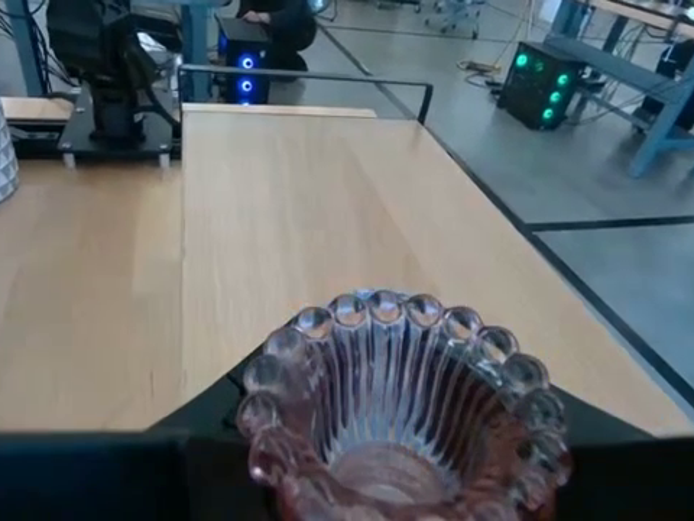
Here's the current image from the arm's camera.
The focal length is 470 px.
Please compute the straight-line distance between the spot at pixel (457, 67) and the spot at pixel (213, 129).
[a] 221cm
[b] 974cm
[c] 464cm
[c]
Which would the camera see as farther away: the spot at pixel (509, 358) or the spot at pixel (213, 129)?
[a] the spot at pixel (509, 358)
[b] the spot at pixel (213, 129)
[b]
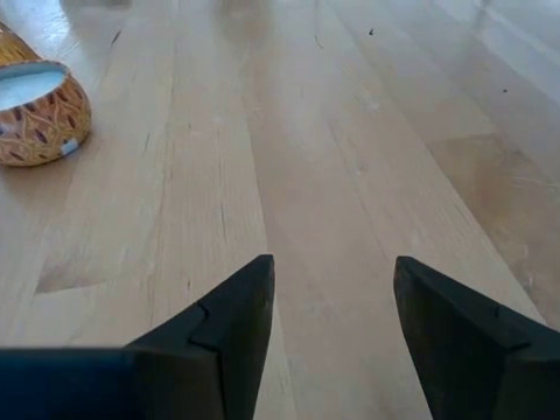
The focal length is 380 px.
Please compute the straight-line distance between the spot at pixel (74, 198) and the spot at pixel (358, 180).
[a] 14cm
[b] 111cm
[c] 28cm
[d] 56cm
[a]
Which would the camera see as farther away: the spot at pixel (470, 322) or the spot at pixel (358, 180)?
[a] the spot at pixel (470, 322)
[b] the spot at pixel (358, 180)
[b]
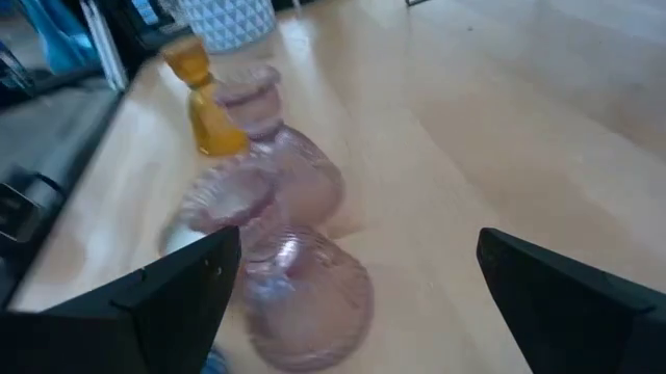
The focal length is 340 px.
Please compute the straight-line distance between the spot at pixel (77, 92) and the spot at pixel (142, 77).
[a] 13cm
[b] 43cm
[c] 7cm
[d] 24cm
[a]
Which would the camera see as farther away: the spot at pixel (445, 297) or the spot at pixel (142, 77)?
[a] the spot at pixel (445, 297)
[b] the spot at pixel (142, 77)
[b]
